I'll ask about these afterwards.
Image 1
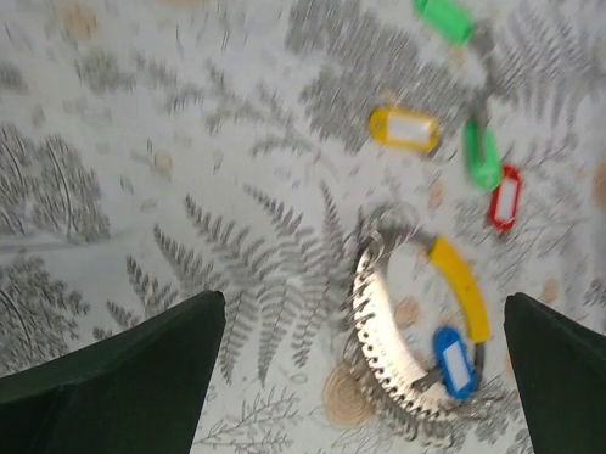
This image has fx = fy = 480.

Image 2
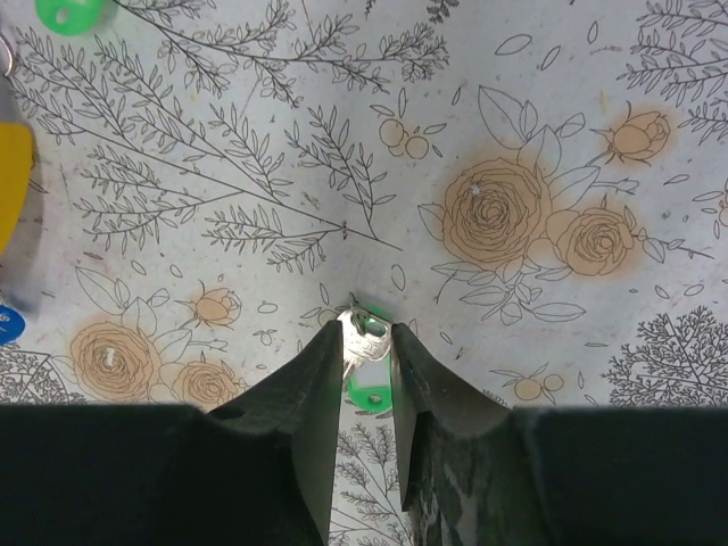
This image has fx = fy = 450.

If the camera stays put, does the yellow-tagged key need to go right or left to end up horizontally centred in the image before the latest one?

left

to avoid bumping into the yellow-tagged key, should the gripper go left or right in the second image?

right

